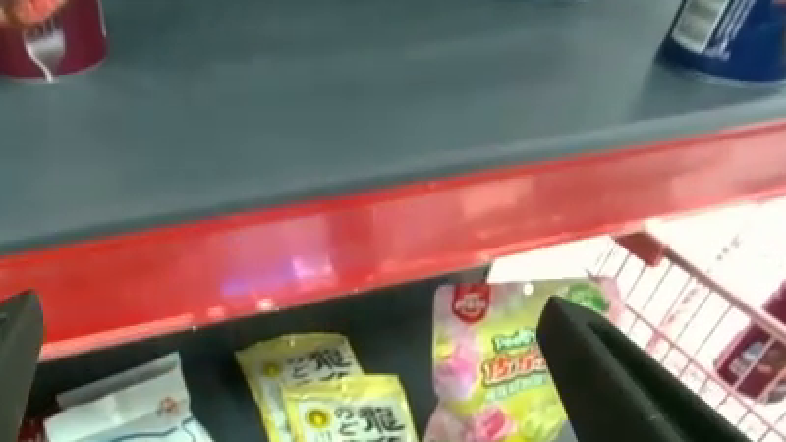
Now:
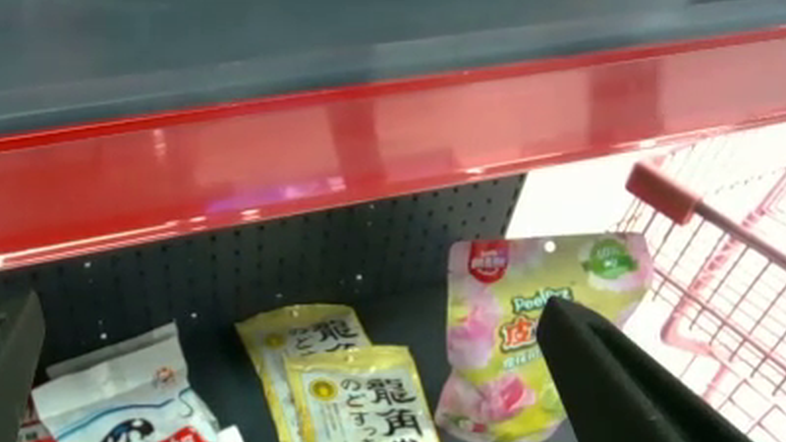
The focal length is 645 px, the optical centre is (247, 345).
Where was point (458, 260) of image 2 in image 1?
[443, 302]
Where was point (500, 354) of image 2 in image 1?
[482, 388]
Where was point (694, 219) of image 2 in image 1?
[663, 262]
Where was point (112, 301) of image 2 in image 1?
hidden
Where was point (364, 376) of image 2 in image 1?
[356, 404]
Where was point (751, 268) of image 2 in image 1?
[714, 311]
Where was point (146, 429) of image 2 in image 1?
out of view
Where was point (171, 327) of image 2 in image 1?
[175, 356]
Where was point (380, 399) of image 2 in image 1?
[371, 427]
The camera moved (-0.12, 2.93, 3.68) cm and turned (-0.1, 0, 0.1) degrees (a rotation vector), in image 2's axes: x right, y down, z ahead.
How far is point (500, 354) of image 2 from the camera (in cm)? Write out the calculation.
Same point in image 1: (482, 388)
Lens distortion: small
Without the rotation = (482, 388) rotated by (0.1, 0, -0.1) degrees = (482, 386)
Shift in y = 386 - 354 = 32 px
Pixels from centre = 386 - 345 = 41 px
Depth = (focal length * move down - pixels from centre * move ahead) / shift = (645 * 2.93 - 41 * 3.68) / 32 = (1889.85 - 150.88) / 32 = 1738.97 / 32 = 54.3 cm
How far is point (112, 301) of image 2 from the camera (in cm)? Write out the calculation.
Same point in image 1: hidden, so can't triangulate
Estimated depth: about 62.5 cm
